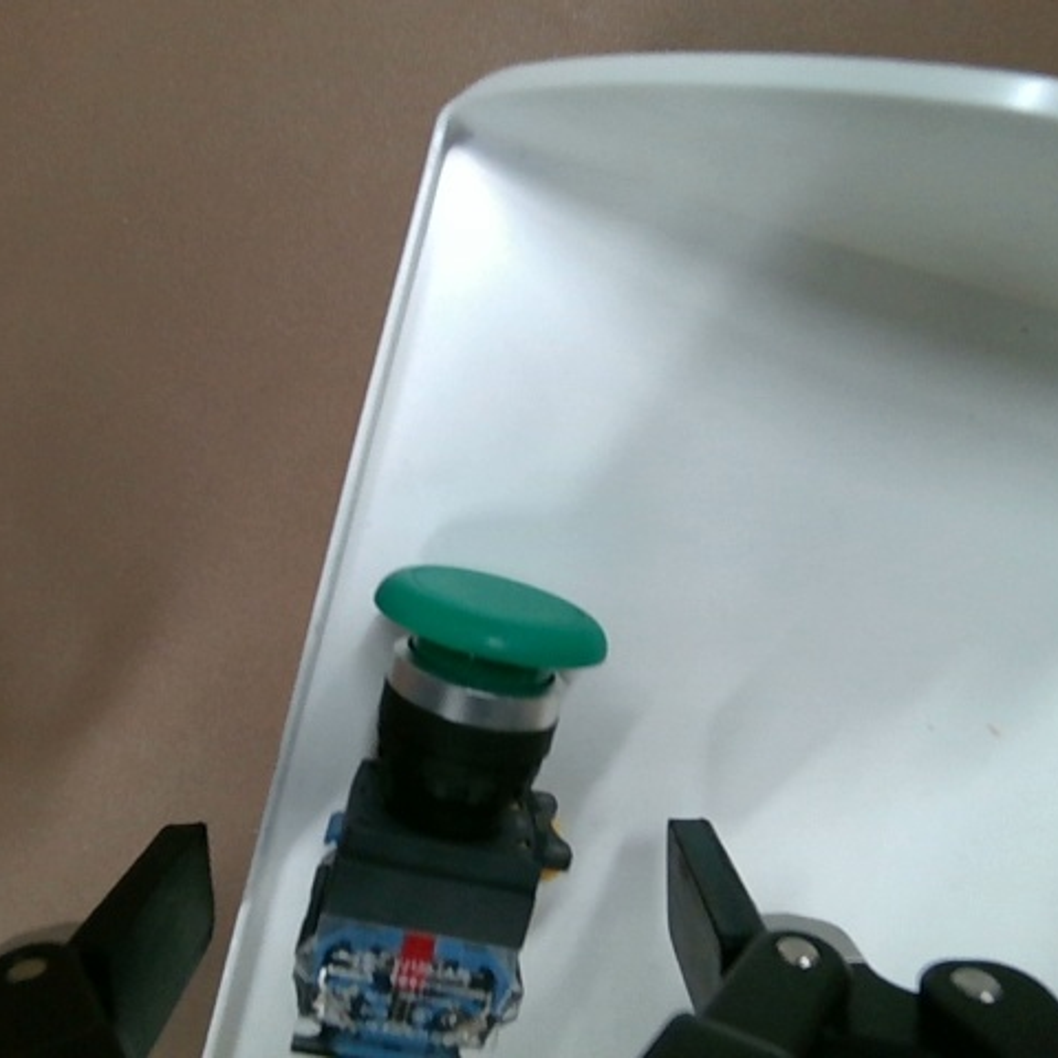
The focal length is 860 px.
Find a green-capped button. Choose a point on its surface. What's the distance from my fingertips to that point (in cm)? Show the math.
Where the fingertips would meet: pixel (438, 843), depth ≈ 16.4 cm
Green-capped button: pixel (497, 633), depth ≈ 13.4 cm
Ahead = object depth - fingertip depth = 13.4 - 16.4 = -3.0 cm
Right of the fingertips ≈ 1.1 cm
Down from the fingertips ≈ -4.4 cm
Total distance = √(ahead² + right² + down²) = √((-3.0)² + 1.1² + (-4.4)²) = 5.4 cm
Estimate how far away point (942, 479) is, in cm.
18.2
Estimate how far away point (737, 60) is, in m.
0.119
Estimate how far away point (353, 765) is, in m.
0.178
